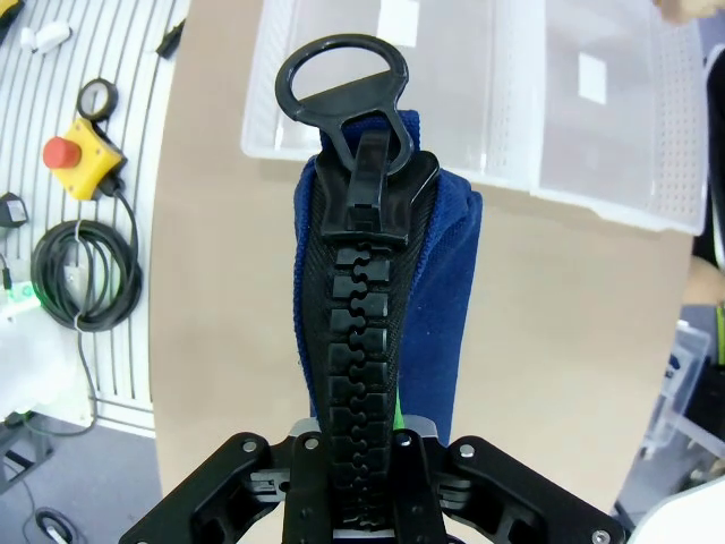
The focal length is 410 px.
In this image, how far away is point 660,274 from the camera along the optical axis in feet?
1.287

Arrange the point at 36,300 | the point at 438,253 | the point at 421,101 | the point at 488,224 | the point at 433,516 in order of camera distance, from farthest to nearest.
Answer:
the point at 36,300
the point at 488,224
the point at 421,101
the point at 438,253
the point at 433,516

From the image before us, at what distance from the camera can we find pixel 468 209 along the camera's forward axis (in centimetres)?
13.5

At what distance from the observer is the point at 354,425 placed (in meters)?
0.088

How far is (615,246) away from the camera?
381mm

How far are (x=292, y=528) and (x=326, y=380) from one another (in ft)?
0.116

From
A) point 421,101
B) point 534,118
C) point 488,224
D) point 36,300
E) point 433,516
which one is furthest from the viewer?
point 36,300

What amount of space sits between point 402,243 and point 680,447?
238.3 cm

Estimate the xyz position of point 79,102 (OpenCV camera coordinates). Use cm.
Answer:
(-36.9, -23.3, 41.3)

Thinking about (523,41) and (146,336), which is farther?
(146,336)

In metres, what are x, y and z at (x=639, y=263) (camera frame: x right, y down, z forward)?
(0.309, -0.019, 0.387)

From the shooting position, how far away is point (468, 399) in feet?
1.297

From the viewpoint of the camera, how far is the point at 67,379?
0.465 m

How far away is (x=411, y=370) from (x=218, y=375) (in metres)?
0.284

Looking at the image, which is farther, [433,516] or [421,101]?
[421,101]

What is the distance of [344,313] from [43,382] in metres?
0.569

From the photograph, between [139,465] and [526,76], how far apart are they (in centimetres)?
165.1

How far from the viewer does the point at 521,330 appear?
38.7cm

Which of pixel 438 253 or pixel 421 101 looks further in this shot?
pixel 421 101

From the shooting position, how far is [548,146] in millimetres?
355

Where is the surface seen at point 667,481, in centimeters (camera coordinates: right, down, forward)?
(166.9, 109.4, 160.9)

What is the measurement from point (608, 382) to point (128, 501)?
1.732m

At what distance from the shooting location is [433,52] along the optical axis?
1.094ft
